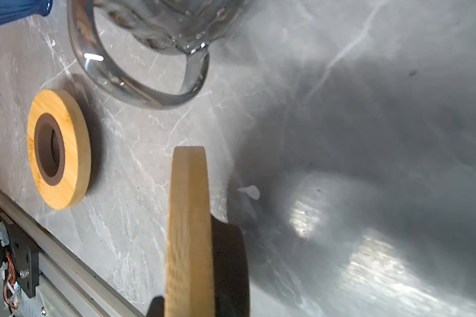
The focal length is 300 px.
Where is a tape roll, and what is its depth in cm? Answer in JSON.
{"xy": [58, 138], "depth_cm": 25.5}
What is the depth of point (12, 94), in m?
0.389
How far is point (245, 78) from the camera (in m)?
0.162
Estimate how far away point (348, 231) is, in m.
0.135
